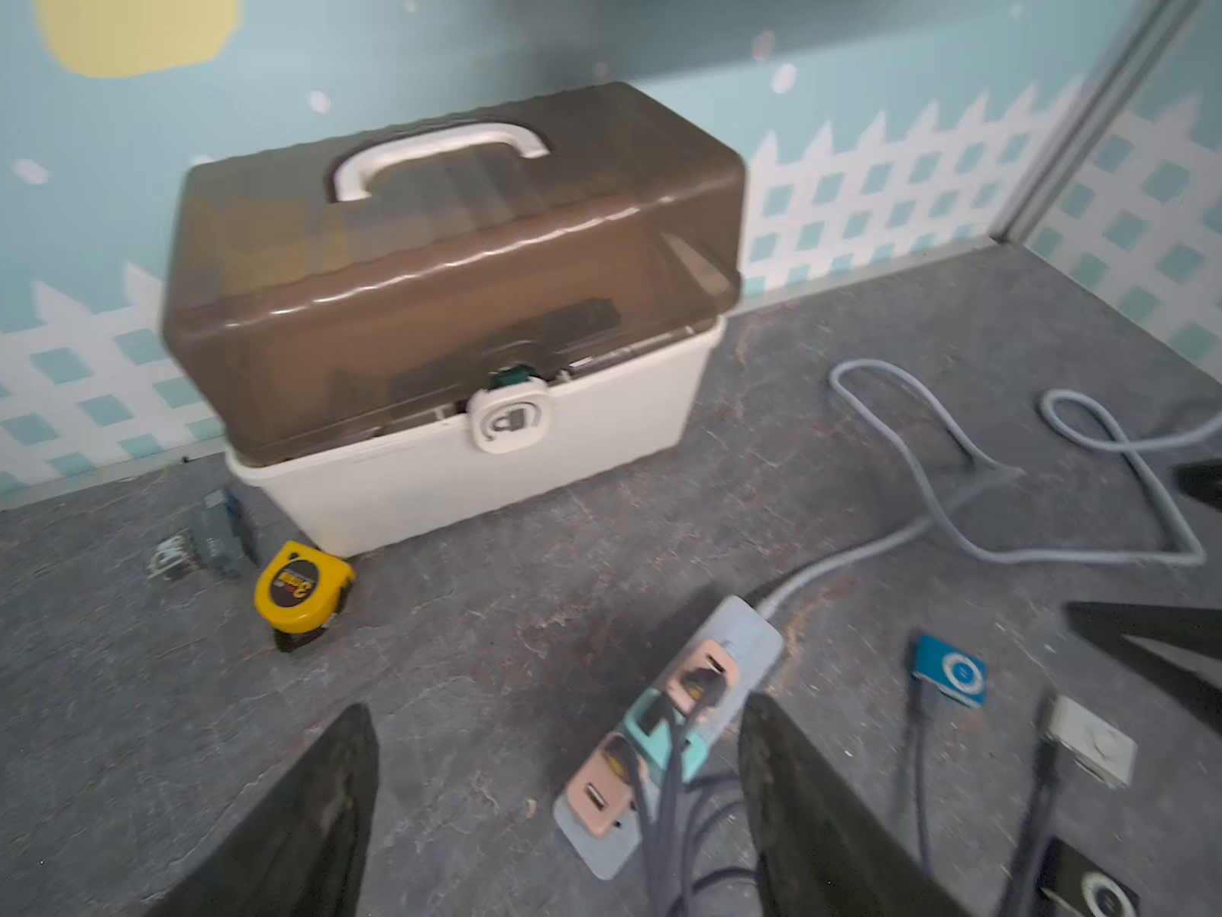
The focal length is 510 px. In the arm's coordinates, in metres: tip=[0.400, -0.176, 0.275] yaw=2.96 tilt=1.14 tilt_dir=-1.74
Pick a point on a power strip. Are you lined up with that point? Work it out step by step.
Power strip: pixel (747, 630)
Going straight down, the gripper lands at: (560, 832)
Gap right in the picture ~ 0.126 m
Gap up in the picture ~ 0.101 m
Picture right, in the arm's axes = (cos(yaw), sin(yaw)) = (cos(2.96), sin(2.96)) = (-0.984, 0.181)
Picture up, in the arm's axes = (-sin(yaw), cos(yaw)) = (-0.181, -0.984)
Move = gap right * picture right + gap up * picture up = 0.126 * (-0.984, 0.181) + 0.101 * (-0.181, -0.984) = (-0.142, -0.077) m
Target = tip + move = (0.400, -0.176) + (-0.142, -0.077) = (0.258, -0.253) m
Length of the move = sqrt((-0.142)**2 + (-0.077)**2) = 0.162 m
Lined up (within 0.02 m)? 0.162 >= 0.02, so no
